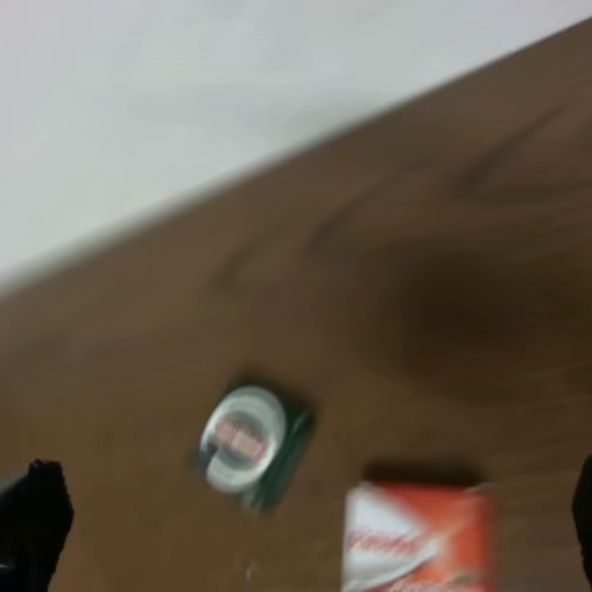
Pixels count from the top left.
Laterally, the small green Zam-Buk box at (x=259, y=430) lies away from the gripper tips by 1.2 in to the left.
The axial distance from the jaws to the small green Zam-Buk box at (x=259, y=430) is 7.8 in.
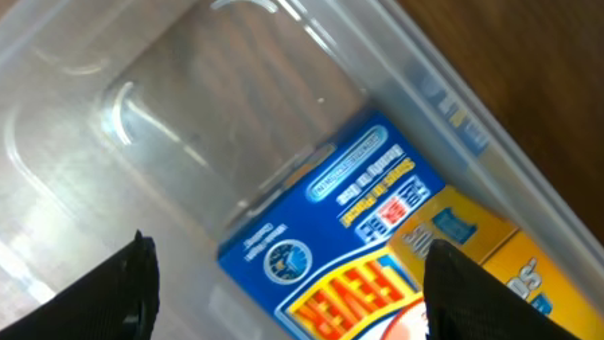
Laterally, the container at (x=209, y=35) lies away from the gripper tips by 1.6 in to the left.
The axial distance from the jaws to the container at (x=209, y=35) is 5.5 in.
